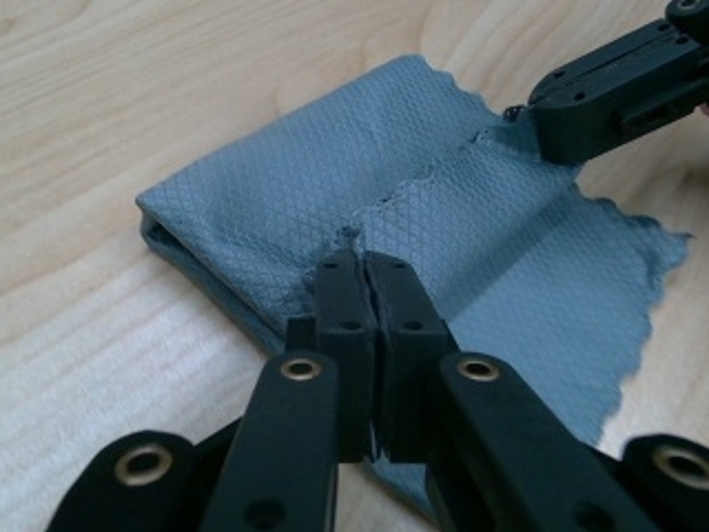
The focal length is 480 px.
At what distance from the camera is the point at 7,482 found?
0.307 ft

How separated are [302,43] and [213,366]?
0.147 m

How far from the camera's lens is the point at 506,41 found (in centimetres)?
23.3

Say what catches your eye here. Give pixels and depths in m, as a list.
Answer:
- grey cloth (419, 233): 0.115 m

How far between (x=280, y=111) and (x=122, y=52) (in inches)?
2.67

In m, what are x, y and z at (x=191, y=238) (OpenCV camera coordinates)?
(-0.036, -0.006, 0.104)

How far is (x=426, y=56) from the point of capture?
0.700 ft

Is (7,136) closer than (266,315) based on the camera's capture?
No

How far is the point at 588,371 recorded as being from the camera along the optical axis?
0.401 ft

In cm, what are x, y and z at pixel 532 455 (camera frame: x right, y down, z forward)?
(2.0, 2.1, 5.5)

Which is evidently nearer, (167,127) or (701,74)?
(701,74)

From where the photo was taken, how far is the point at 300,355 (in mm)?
73

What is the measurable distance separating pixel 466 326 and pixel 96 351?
0.093 metres

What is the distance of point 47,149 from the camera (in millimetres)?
144

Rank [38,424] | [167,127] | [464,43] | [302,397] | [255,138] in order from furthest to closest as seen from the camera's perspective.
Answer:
1. [464,43]
2. [167,127]
3. [255,138]
4. [38,424]
5. [302,397]

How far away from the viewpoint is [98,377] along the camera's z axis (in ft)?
0.358

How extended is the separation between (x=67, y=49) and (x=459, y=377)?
18.9cm

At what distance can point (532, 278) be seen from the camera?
14.5cm
